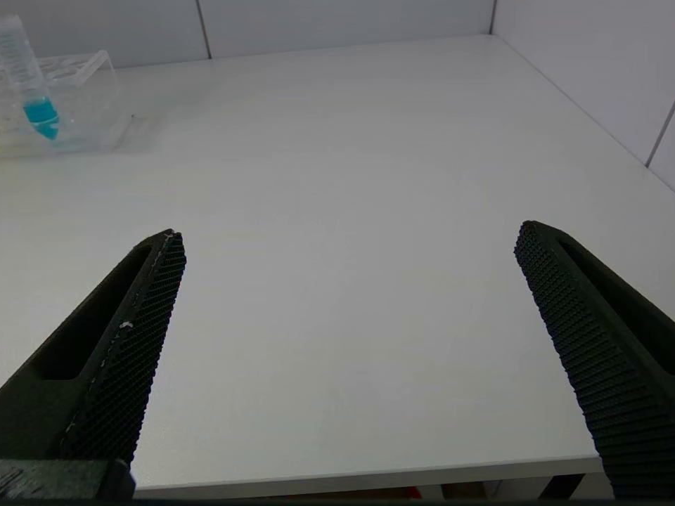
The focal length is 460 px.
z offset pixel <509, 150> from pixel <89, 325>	36.5 cm.
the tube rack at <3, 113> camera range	45.1 cm.
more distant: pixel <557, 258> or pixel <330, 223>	Pixel <330, 223>.
